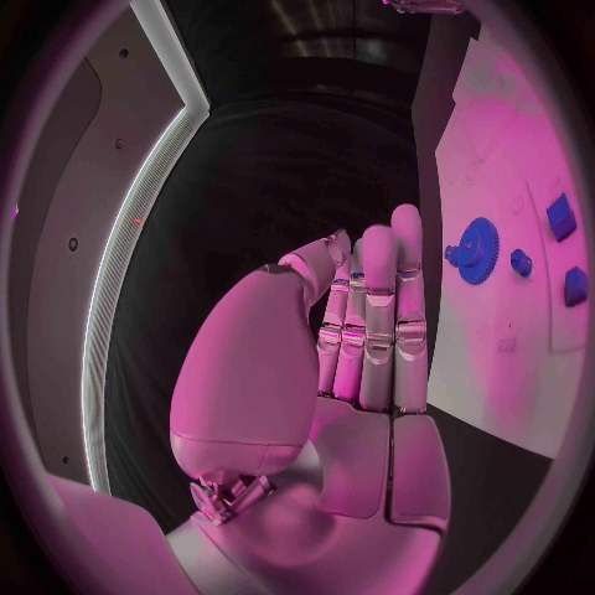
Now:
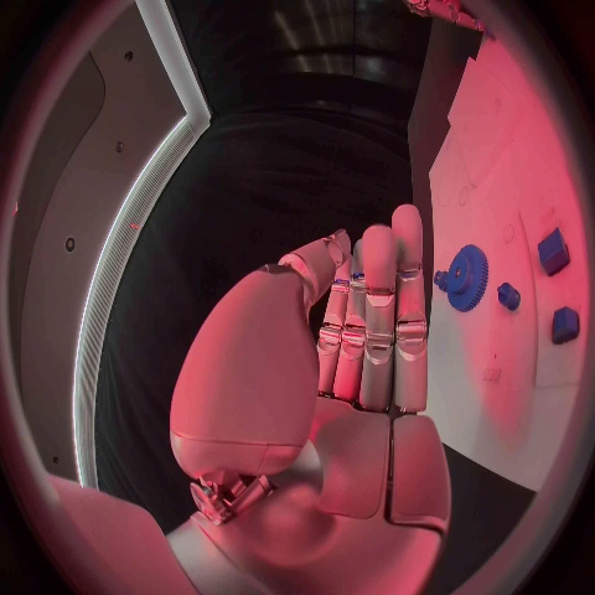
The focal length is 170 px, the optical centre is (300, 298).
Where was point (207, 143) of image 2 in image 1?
[207, 133]
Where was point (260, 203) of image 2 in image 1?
[264, 190]
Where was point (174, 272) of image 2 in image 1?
[178, 263]
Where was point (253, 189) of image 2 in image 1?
[255, 175]
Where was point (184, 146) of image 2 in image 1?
[183, 138]
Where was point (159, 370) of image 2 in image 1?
[166, 361]
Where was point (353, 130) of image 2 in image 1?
[356, 114]
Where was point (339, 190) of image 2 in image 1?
[342, 173]
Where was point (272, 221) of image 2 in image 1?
[275, 206]
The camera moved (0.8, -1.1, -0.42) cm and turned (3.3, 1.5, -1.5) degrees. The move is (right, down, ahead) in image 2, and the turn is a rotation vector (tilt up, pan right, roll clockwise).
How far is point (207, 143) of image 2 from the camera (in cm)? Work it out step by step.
Match in image 1: (207, 133)
Lens distortion: too large to triangulate
Depth ≈ 104.1 cm
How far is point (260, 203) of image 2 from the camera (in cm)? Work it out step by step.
Match in image 1: (264, 190)
Lens distortion: too large to triangulate
Depth ≈ 80.6 cm
